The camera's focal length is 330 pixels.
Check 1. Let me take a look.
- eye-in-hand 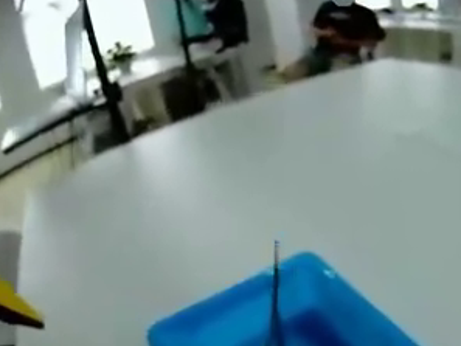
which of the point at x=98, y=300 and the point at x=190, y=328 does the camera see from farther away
The point at x=98, y=300.
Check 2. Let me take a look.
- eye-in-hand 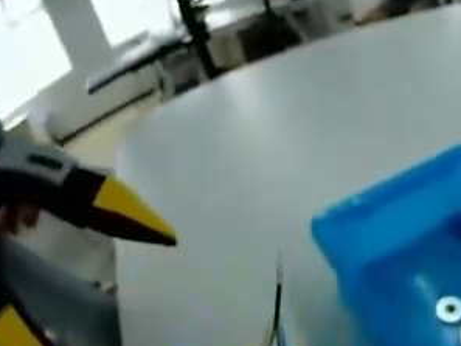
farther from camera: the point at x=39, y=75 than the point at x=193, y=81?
Yep.
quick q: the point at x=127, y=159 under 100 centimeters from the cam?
Yep.
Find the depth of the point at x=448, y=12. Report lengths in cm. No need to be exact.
About 68 centimeters.
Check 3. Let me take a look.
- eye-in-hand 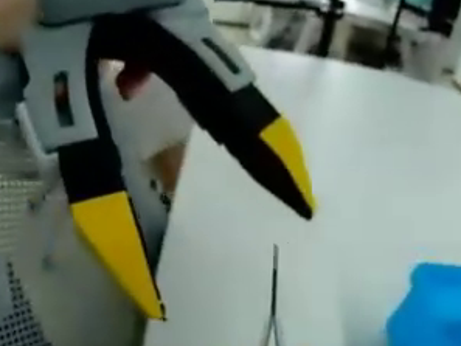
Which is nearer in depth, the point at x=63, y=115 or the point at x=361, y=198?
The point at x=63, y=115.
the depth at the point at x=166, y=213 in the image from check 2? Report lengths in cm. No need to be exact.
About 33 centimeters.
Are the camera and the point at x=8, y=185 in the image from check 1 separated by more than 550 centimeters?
Nope.
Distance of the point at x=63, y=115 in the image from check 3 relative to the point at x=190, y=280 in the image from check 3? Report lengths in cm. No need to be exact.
About 14 centimeters.
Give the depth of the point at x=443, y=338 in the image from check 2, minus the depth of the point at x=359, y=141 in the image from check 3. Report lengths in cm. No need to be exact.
-25 centimeters.
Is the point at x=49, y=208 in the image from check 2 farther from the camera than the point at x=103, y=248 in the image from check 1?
Nope.
